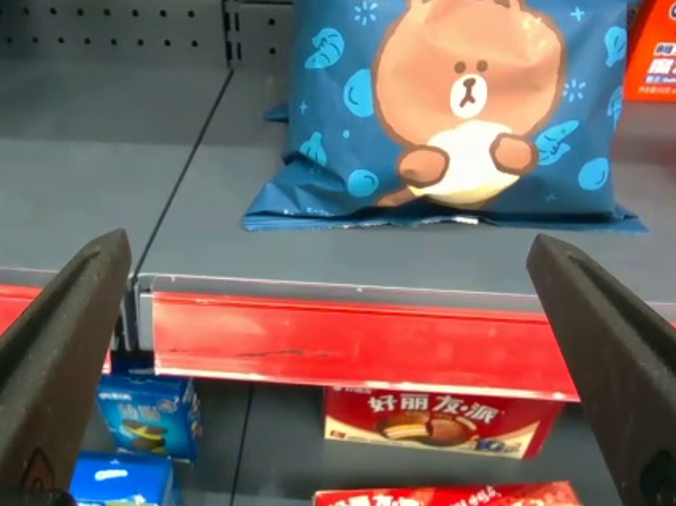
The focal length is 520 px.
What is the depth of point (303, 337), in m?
0.247
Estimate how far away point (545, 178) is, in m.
0.268
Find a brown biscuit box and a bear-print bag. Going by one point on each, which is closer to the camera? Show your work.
Brown biscuit box: pixel (473, 424), depth ≈ 61.8 cm
Bear-print bag: pixel (454, 97), depth ≈ 24.5 cm
Comparison: 24.5 < 61.8
Answer: bear-print bag
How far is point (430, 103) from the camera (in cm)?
24.4
